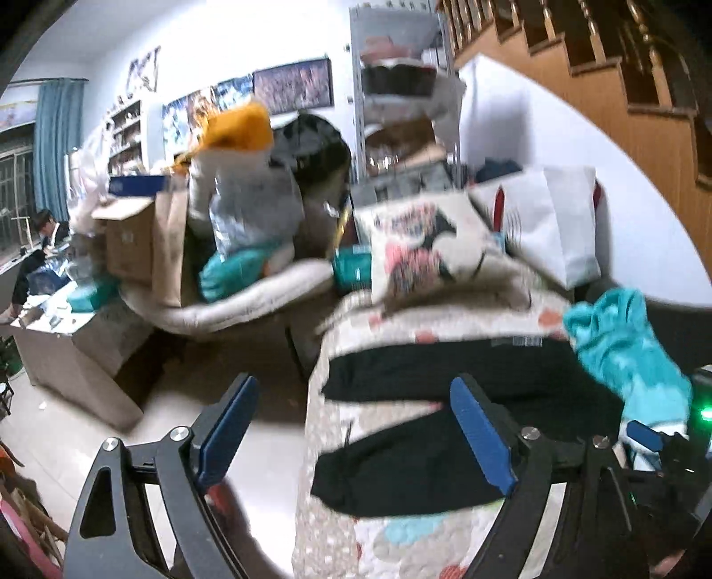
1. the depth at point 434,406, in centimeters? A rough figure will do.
Looks like 42 cm.
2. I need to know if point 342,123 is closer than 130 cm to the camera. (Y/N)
N.
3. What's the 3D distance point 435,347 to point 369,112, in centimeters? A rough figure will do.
approx 89 cm
